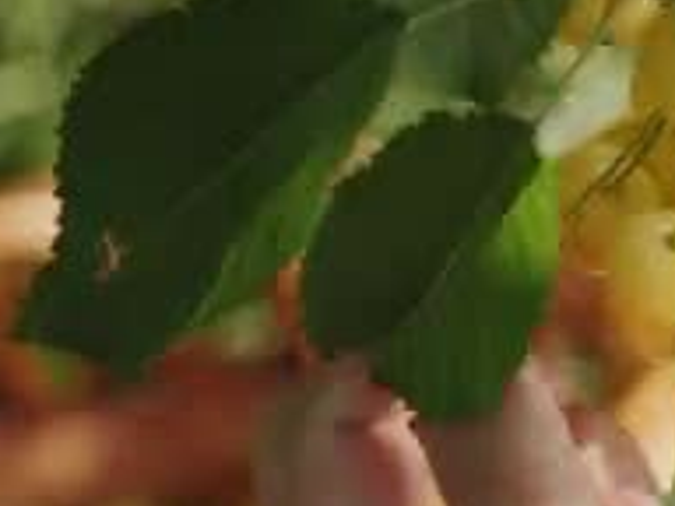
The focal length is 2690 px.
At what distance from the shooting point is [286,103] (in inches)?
17.9

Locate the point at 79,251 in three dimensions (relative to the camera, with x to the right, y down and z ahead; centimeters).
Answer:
(-4, 0, 46)

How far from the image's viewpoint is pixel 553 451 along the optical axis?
553 millimetres

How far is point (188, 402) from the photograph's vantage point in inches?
45.6

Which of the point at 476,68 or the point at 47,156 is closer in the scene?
the point at 476,68

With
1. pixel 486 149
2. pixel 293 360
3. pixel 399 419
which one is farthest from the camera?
pixel 293 360

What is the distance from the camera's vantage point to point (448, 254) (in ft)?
1.55

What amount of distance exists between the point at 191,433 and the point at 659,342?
0.61 meters

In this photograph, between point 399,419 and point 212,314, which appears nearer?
point 212,314

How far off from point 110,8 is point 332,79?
826 mm

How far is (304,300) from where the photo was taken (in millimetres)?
481

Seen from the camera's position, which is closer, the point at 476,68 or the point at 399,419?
the point at 476,68

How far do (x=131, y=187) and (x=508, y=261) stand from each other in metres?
0.07

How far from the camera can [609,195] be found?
525 millimetres

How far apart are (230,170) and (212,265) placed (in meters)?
0.02

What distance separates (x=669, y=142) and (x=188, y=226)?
109mm

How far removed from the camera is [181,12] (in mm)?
459

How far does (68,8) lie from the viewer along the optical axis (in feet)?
4.14

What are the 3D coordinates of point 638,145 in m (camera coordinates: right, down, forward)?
(0.06, -0.02, 0.52)

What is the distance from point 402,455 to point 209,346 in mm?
587

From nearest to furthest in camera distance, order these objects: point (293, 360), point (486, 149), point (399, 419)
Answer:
point (486, 149), point (399, 419), point (293, 360)

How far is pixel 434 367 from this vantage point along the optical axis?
50 centimetres

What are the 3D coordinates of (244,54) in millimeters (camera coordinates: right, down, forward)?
(-15, -33, 454)
